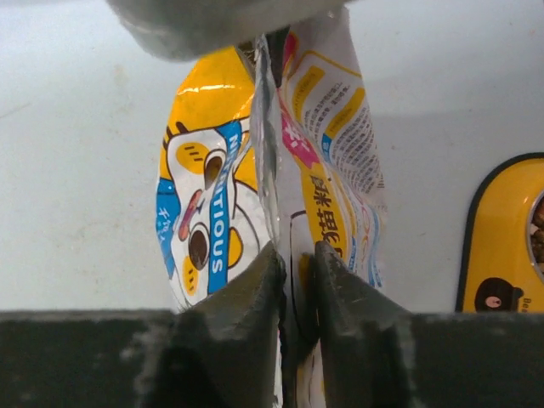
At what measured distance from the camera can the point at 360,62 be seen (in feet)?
1.40

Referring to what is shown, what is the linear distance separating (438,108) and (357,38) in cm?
12.8

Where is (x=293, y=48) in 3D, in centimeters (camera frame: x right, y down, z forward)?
(1.2, -8.4, 19.6)

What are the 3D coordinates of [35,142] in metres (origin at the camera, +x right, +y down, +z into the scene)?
(-0.246, -0.064, 0.397)

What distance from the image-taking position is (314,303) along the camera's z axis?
136mm

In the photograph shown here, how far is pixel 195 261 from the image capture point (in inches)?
8.33

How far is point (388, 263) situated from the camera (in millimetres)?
398

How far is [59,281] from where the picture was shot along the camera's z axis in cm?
38.1

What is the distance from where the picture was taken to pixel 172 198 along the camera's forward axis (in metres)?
0.25

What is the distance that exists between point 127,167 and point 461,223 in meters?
0.38

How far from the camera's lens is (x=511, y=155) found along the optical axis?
1.385 ft

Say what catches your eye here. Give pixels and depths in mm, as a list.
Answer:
- bag (275, 170): 142 mm
- yellow feeder (500, 246): 376 mm

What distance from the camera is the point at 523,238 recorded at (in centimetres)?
36.3

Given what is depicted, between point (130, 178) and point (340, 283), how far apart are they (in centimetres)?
34.8

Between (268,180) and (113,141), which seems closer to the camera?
(268,180)

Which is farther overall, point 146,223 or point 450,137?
point 450,137

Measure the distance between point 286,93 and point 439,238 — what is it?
0.29m

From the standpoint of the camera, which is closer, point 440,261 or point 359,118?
point 359,118
